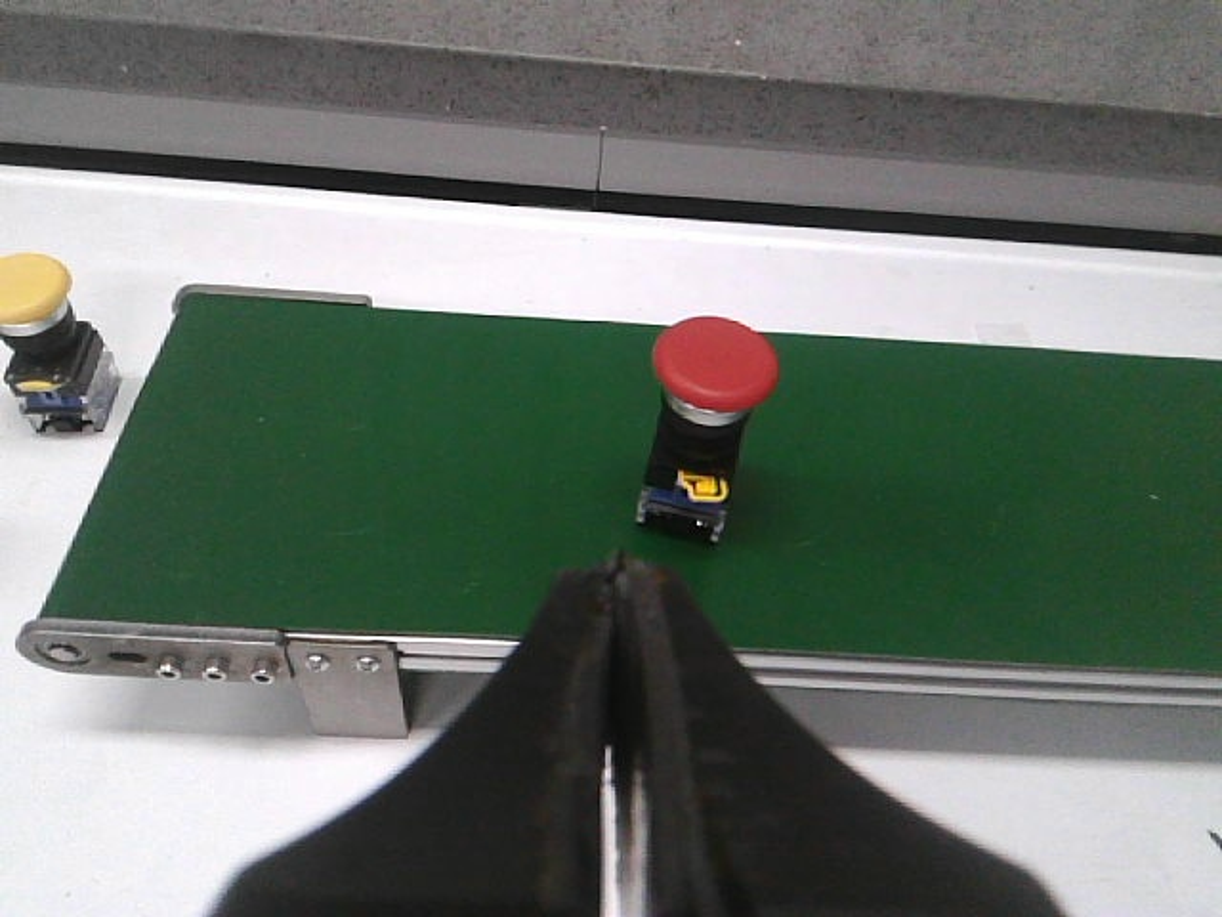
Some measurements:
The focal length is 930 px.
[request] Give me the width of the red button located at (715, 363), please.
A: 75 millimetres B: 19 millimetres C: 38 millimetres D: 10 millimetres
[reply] C
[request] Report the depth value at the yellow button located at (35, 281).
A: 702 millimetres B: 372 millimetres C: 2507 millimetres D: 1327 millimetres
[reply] B
